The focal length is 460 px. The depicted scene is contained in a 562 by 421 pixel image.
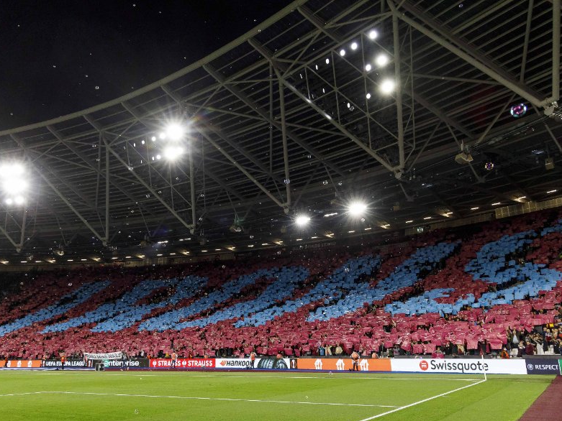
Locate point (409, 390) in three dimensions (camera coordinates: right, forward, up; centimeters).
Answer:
(400, 1438, -561)

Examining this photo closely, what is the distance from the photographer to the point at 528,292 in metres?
26.0

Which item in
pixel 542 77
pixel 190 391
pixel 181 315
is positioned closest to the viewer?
pixel 190 391

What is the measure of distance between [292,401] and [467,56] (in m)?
13.1

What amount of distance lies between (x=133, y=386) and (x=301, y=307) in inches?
771

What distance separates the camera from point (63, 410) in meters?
10.6

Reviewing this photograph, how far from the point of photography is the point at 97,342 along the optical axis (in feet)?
127

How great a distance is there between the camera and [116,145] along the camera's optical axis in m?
29.4

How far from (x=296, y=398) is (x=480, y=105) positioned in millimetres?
16086

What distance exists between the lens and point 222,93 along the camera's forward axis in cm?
2364

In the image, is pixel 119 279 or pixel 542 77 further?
pixel 119 279

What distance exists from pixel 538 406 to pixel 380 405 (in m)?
3.48

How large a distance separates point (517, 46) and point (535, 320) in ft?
43.9

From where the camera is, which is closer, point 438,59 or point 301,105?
point 438,59

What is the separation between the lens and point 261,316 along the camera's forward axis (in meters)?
36.0

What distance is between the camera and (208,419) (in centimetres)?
909

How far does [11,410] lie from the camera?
1053 cm

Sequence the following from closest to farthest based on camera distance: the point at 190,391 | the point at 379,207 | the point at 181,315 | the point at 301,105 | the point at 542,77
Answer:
1. the point at 190,391
2. the point at 542,77
3. the point at 301,105
4. the point at 379,207
5. the point at 181,315

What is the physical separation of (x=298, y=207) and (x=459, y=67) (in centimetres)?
1647

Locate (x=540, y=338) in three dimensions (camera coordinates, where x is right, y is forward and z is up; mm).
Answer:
(12082, 21743, -5994)

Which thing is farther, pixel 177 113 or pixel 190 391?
pixel 177 113

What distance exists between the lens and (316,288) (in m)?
38.6

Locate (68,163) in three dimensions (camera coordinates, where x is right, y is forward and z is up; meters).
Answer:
(-14.95, 31.52, 3.31)
